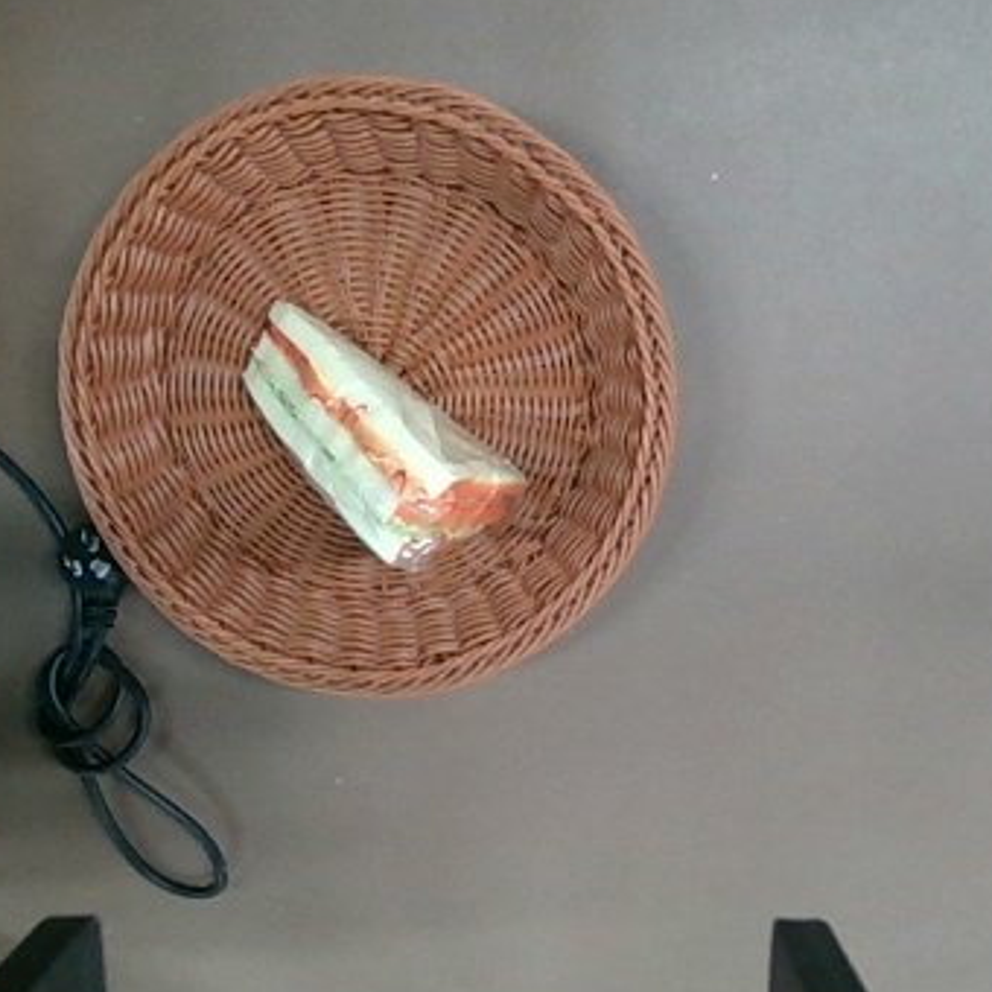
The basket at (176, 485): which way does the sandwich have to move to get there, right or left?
left
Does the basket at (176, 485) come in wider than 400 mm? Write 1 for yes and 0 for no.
0
